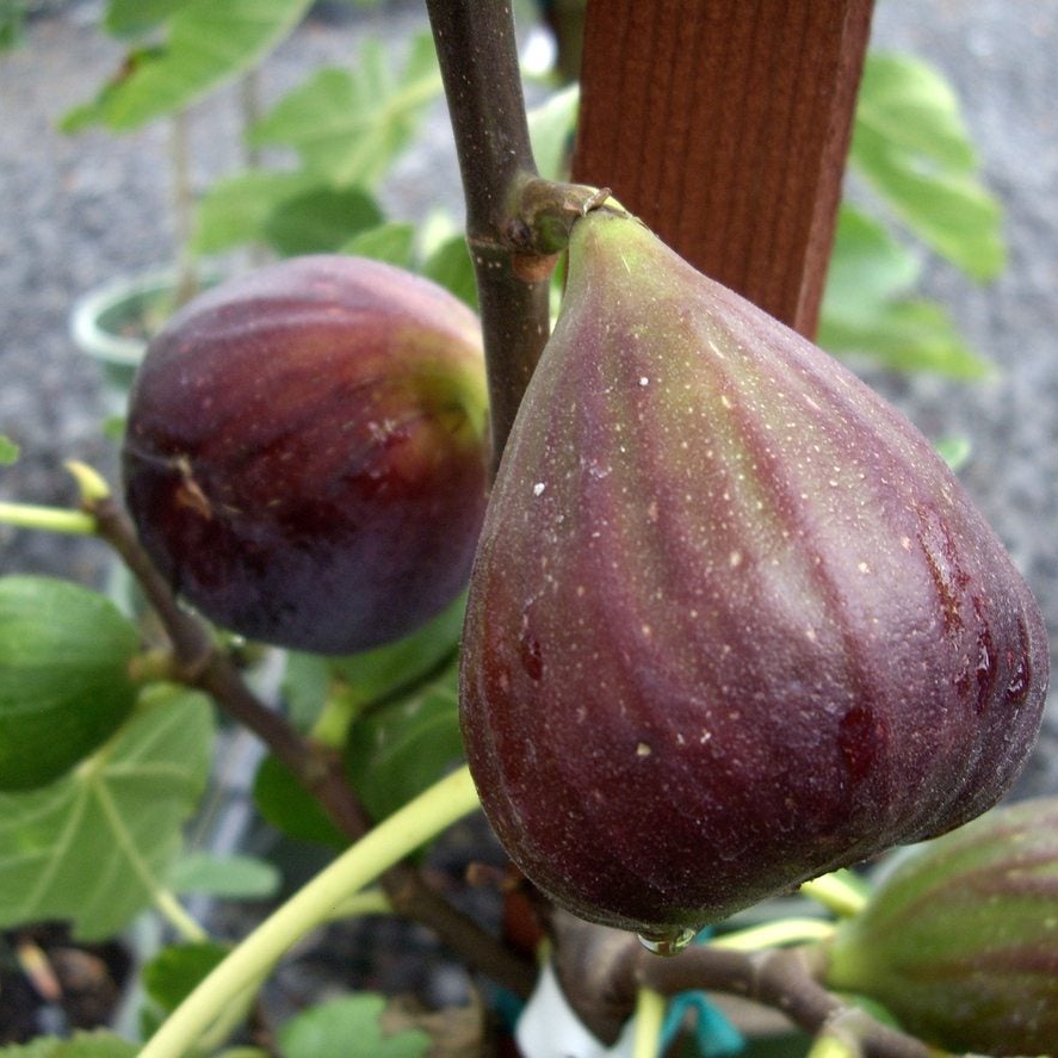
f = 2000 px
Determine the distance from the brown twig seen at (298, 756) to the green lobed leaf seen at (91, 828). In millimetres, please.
About 54 millimetres, straight-line.
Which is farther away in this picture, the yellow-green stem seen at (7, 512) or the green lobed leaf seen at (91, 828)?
The green lobed leaf is the more distant one.
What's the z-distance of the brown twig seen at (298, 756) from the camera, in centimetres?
Maybe 26.2 centimetres.
